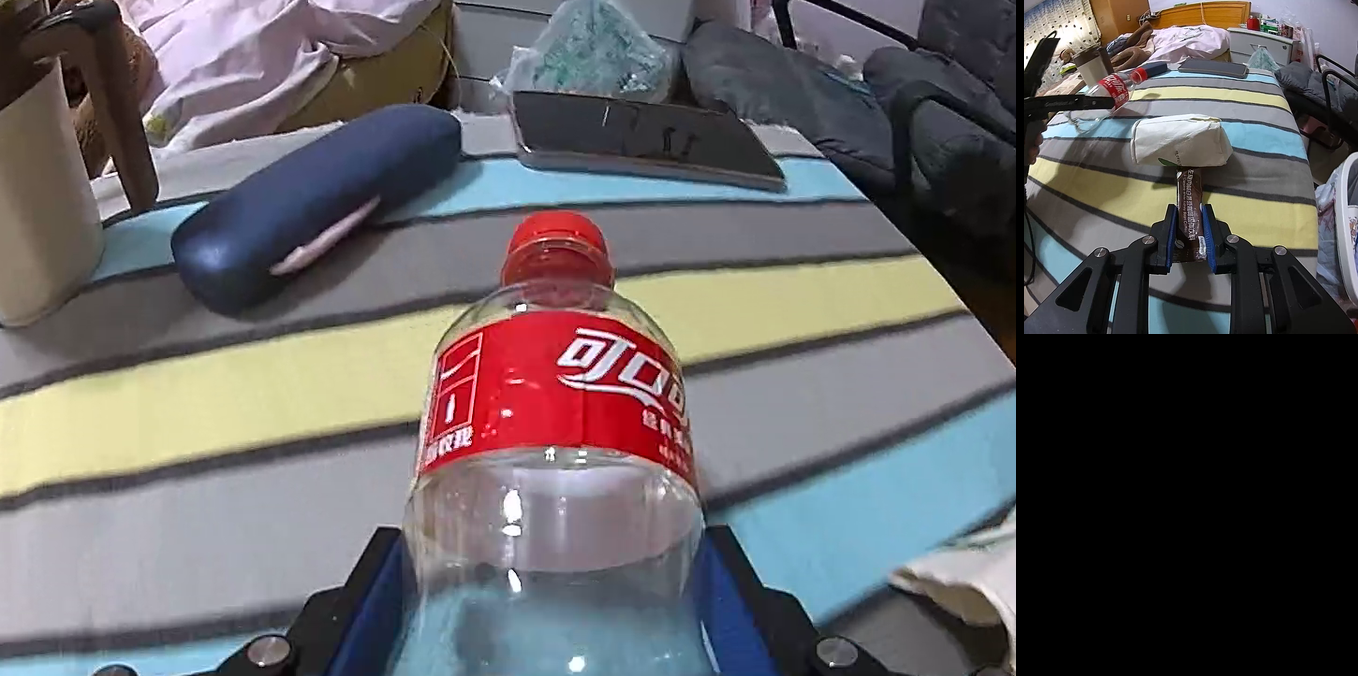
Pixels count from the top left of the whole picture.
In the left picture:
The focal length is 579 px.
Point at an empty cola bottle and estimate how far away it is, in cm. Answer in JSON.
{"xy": [558, 520], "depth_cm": 9.1}
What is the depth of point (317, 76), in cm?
55.1
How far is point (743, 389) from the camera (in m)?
0.200
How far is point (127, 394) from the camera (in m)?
0.159
